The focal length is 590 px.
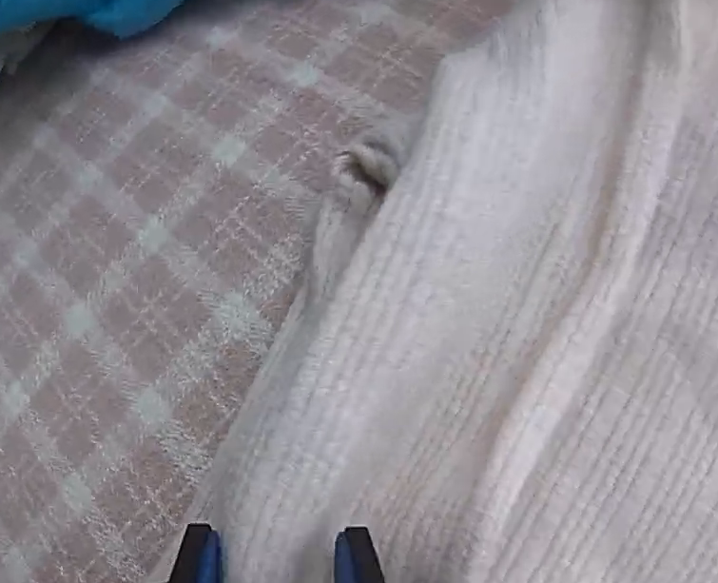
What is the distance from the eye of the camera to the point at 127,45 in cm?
26.5

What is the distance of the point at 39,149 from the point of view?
0.25 meters

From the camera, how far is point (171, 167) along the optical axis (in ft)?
0.74

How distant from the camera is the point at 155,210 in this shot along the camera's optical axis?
8.65 inches

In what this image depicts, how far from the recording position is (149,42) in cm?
26.2

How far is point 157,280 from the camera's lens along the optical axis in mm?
207

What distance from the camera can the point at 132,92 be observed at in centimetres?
25.1

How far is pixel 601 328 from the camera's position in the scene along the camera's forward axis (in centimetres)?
14.0

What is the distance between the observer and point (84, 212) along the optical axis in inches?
9.03

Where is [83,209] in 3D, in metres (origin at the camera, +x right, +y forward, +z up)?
(-0.116, 0.231, 0.038)
